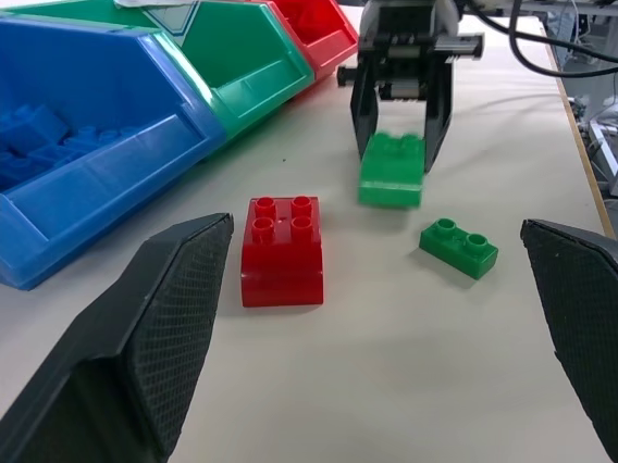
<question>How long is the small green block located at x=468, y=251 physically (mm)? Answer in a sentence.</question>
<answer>The overall length of the small green block located at x=468, y=251 works out to 34 millimetres.</answer>
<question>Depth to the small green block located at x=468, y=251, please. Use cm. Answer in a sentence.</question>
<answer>Seen from the camera, the small green block located at x=468, y=251 lies at a depth of 18.8 centimetres.</answer>
